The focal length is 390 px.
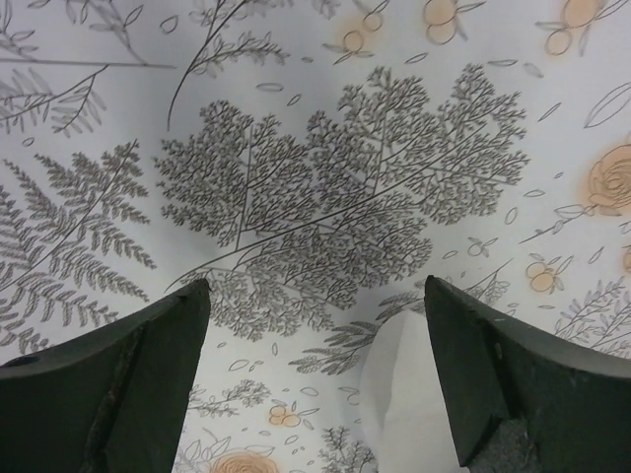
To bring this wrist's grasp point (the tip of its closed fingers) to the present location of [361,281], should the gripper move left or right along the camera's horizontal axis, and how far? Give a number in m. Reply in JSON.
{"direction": "right", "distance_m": 0.020}

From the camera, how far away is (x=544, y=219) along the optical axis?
16.0cm

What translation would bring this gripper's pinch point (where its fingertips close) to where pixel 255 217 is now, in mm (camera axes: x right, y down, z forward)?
(-25, -28, 10)

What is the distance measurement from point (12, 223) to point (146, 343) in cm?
11.1

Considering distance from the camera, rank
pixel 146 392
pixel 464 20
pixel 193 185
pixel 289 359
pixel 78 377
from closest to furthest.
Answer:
pixel 78 377, pixel 146 392, pixel 464 20, pixel 193 185, pixel 289 359

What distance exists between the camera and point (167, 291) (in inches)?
6.78

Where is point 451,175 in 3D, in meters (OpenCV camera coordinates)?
(0.051, -0.024, 0.152)

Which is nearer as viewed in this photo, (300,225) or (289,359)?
(300,225)

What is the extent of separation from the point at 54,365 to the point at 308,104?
0.11 m

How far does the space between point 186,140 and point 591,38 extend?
0.15 meters

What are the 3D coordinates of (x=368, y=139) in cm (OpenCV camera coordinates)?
(1.8, -3.7, 14.7)

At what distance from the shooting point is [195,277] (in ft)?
0.56

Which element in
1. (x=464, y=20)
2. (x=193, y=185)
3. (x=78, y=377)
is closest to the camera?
(x=78, y=377)

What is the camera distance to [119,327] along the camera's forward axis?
0.313 ft

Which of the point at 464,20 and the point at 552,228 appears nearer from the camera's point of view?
the point at 464,20

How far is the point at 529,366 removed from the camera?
7.5 centimetres

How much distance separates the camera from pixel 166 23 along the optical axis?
13.0 centimetres

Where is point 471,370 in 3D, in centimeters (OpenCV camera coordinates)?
(4.1, 3.6, 10.4)

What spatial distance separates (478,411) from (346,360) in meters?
0.09

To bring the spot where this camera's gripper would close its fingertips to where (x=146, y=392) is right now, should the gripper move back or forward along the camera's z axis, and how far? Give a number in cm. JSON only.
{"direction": "back", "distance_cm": 5.4}

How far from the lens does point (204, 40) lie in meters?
0.13

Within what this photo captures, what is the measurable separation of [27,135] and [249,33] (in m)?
0.09

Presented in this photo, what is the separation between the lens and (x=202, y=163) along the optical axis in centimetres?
15.0

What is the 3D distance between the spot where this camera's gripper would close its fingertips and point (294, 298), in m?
0.03

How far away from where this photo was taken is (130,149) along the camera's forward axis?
0.15 metres

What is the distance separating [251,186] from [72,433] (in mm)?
104

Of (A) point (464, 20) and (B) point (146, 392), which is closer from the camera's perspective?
(B) point (146, 392)
